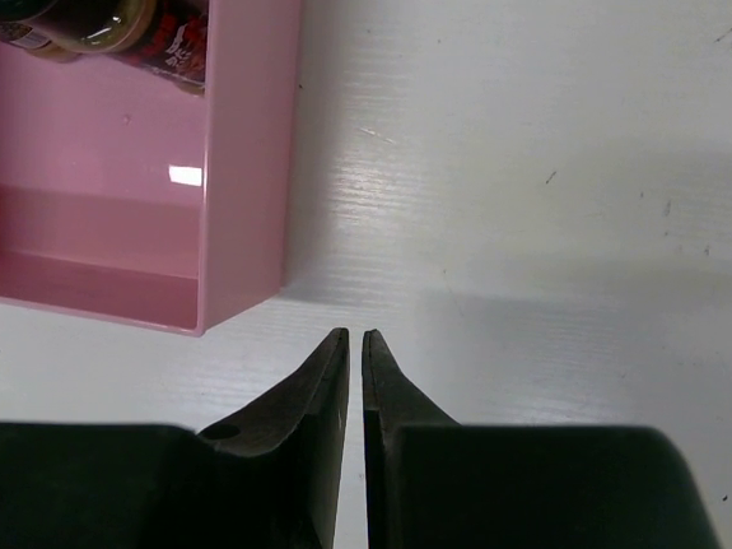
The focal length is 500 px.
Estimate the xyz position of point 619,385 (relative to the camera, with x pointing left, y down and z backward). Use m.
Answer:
(-0.107, 0.047, -0.208)

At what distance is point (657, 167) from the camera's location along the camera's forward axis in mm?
193

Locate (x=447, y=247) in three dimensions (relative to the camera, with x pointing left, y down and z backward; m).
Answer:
(-0.035, -0.011, -0.215)

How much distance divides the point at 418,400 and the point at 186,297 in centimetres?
14.4

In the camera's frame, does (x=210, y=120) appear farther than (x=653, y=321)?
No

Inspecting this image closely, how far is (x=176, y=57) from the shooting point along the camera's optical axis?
177mm

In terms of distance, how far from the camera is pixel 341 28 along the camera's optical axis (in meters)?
0.211

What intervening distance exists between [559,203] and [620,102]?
0.045 metres

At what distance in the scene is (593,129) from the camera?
7.72 inches

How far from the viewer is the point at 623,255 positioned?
200 millimetres

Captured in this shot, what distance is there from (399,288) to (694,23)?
15.3 centimetres

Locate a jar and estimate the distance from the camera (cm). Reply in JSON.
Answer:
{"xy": [94, 8], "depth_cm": 13.6}

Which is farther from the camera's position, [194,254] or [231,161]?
[194,254]

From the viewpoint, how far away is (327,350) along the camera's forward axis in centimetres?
12.1

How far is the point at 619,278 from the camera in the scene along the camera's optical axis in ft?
0.663

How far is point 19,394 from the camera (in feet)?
0.904

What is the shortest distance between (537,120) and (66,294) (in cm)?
19.8

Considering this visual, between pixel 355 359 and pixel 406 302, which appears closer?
pixel 355 359
